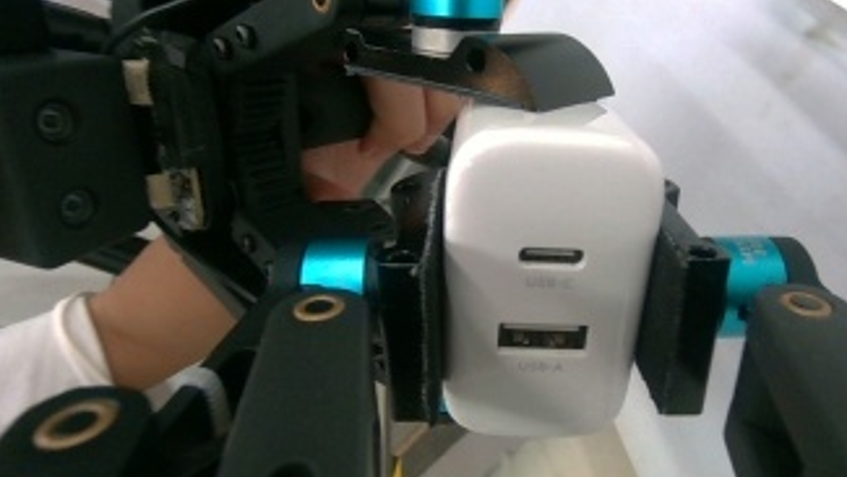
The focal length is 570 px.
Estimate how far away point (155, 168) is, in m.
0.144
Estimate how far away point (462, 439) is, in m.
1.508
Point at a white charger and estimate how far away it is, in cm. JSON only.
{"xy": [545, 288], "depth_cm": 7.8}
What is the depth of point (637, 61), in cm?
28.7
